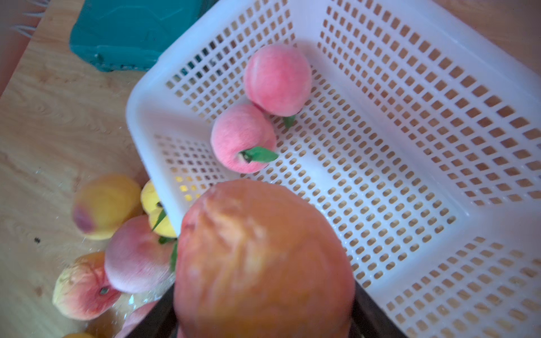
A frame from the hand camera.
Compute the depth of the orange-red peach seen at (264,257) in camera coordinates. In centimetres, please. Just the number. 6.3
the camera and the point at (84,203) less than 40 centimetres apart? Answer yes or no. yes
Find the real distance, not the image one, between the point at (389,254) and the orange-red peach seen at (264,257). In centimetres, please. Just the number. 21.0
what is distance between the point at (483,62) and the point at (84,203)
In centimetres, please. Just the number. 40.3
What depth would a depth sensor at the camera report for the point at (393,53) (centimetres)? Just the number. 18.4
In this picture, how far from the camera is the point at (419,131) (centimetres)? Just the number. 20.4
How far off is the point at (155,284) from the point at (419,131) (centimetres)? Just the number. 34.0
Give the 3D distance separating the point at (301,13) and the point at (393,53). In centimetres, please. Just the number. 11.4
